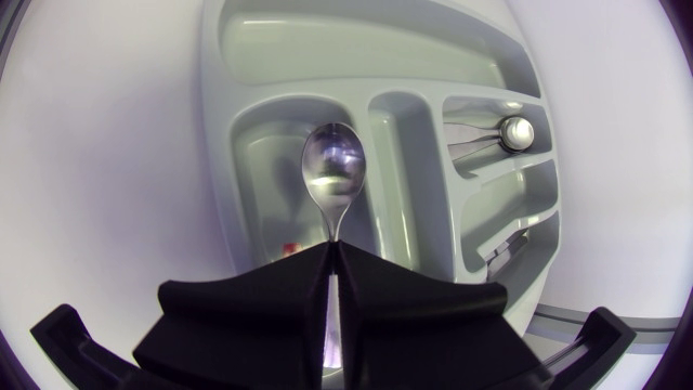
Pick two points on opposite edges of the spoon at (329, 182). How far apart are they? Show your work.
True span ~ 2.4 cm
Edge pixels: (304, 182), (364, 182)
Apparent span = 364 - 304 = 60 px
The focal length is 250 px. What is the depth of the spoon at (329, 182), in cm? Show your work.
Depth = focal length * true span / apparent span = 250 * 2.4 / 60 = 10.0 cm
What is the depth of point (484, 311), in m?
0.04
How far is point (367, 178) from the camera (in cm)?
11.4
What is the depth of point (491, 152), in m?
0.23
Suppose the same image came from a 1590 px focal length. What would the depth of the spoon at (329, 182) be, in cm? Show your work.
Depth = focal length * true span / apparent span = 1590 * 2.4 / 60 = 63.6 cm
